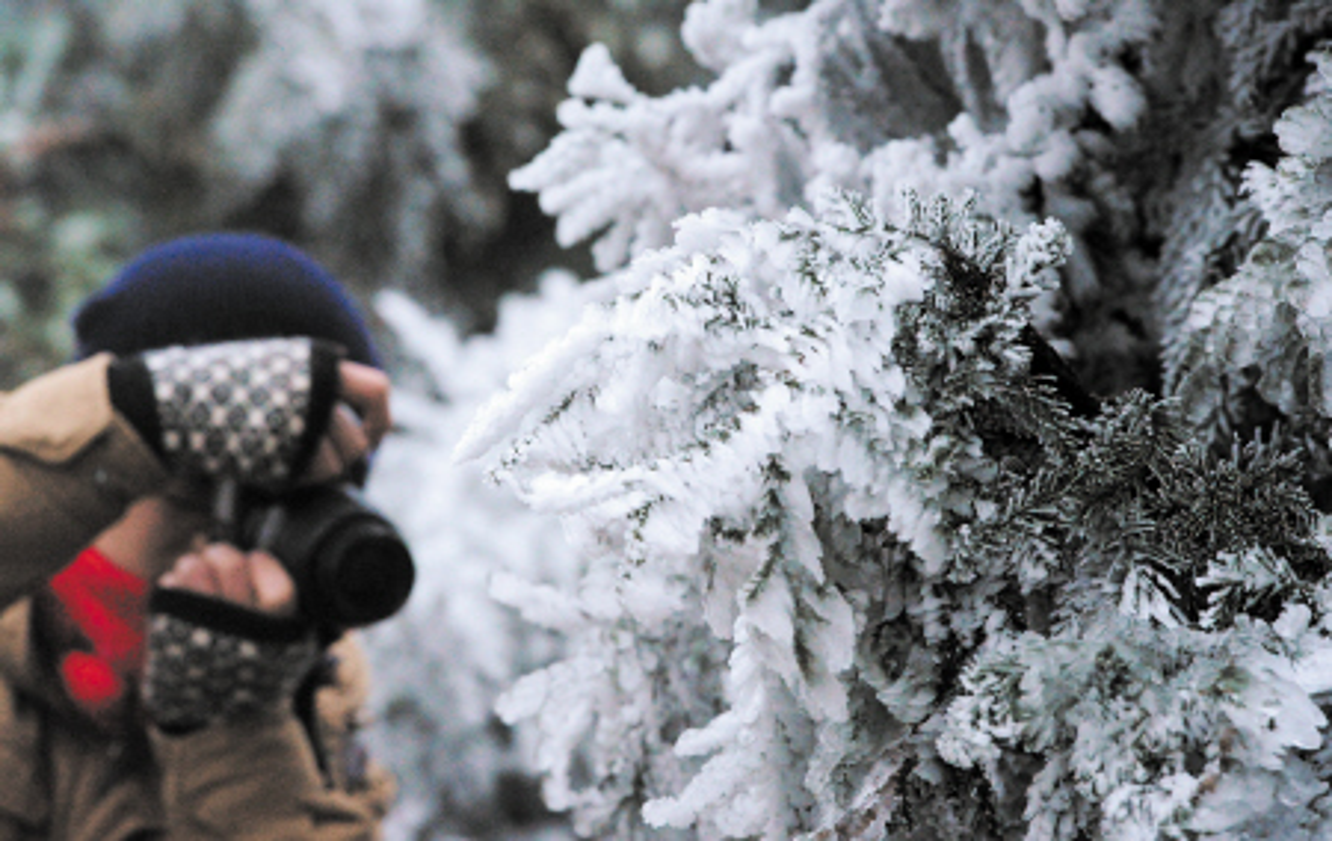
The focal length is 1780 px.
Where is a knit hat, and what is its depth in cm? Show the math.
Position in the image: (220, 300)
Edge pixels: (81, 306), (350, 297)
Size in pixels = sqrt((350 - 81)^2 + (306 - 297)^2) = 269 px
Real size: about 19.8 cm
Distance = focal length * real size / size in pixels = 1780 * 19.8 / 269 = 131.0 cm
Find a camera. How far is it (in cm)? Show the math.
Position in the image: (324, 549)
Edge pixels: (220, 490), (407, 596)
Size in pixels = sqrt((407 - 220)^2 + (596 - 490)^2) = 215 px
Real size: about 14.8 cm
Distance = focal length * real size / size in pixels = 1780 * 14.8 / 215 = 122.5 cm
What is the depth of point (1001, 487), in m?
0.878
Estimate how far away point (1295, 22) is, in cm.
99.3
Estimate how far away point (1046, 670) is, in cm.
83.0
